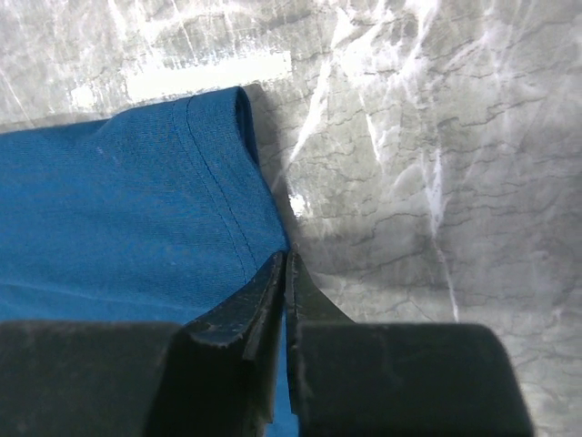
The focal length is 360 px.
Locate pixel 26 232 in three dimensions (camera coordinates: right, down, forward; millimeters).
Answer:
(-149, 9, 194)

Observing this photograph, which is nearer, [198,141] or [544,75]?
[544,75]

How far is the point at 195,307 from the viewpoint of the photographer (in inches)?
6.87

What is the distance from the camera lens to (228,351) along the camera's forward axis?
0.142 feet

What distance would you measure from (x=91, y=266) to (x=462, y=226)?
0.180 metres

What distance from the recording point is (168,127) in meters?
0.134

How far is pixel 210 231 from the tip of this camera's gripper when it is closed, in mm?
35

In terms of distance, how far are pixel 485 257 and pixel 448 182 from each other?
0.103 ft

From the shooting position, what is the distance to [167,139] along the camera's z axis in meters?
0.136

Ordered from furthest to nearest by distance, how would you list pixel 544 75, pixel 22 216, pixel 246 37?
1. pixel 22 216
2. pixel 246 37
3. pixel 544 75

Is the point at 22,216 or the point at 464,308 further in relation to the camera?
the point at 22,216

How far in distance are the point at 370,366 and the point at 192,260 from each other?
0.473 feet

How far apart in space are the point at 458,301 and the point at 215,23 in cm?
13.7

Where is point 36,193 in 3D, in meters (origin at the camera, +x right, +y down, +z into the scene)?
(-0.131, -0.012, 0.178)

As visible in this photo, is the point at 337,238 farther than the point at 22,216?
No

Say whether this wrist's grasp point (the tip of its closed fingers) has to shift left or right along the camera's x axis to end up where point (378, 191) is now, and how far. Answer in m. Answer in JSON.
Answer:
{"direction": "right", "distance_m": 0.035}

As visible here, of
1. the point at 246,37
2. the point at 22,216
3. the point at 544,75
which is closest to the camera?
the point at 544,75

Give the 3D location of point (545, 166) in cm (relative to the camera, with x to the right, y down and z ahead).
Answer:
(7.7, -1.6, 11.1)

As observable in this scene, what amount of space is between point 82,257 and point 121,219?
0.041 meters

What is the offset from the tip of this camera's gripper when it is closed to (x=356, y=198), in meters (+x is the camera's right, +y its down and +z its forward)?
(0.027, -0.025, -0.015)

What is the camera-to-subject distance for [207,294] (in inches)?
6.66

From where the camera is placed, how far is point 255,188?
0.137 meters

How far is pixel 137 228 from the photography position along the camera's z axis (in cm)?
16.7

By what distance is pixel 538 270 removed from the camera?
0.124 meters

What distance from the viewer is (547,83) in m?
0.103

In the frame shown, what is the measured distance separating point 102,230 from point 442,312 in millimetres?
161

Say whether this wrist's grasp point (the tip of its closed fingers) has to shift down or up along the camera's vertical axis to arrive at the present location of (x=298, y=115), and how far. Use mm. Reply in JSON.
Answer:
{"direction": "up", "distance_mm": 55}
